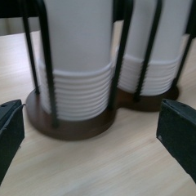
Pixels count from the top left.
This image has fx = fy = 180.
**which is nearer, the surface at x=25, y=91 or the surface at x=109, y=96
Reply in plain English.**
That would be the surface at x=109, y=96.

**What is the depth separation between the surface at x=84, y=80 and the surface at x=135, y=34, the farther of the two? Reply in plain English.**
The surface at x=135, y=34 is farther by 0.042 m.

**Estimate the real-world distance between the surface at x=84, y=80 and the surface at x=57, y=153. Reply in plain English.**
My estimate is 0.070 m.

**What distance is the surface at x=57, y=153 from the camera at? Reply in plain English.**
I'd say 0.157 m.

**Is the gap between the camera and the surface at x=68, y=85 smaller than 0.3 m?**
yes

